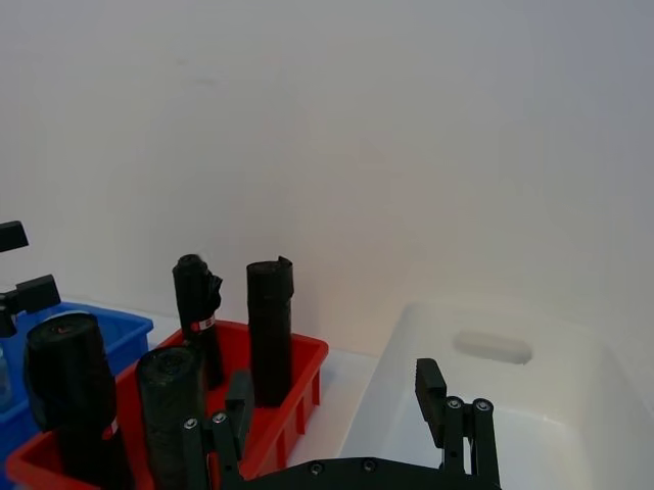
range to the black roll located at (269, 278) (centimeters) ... 39.6
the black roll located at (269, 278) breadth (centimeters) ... 4.2
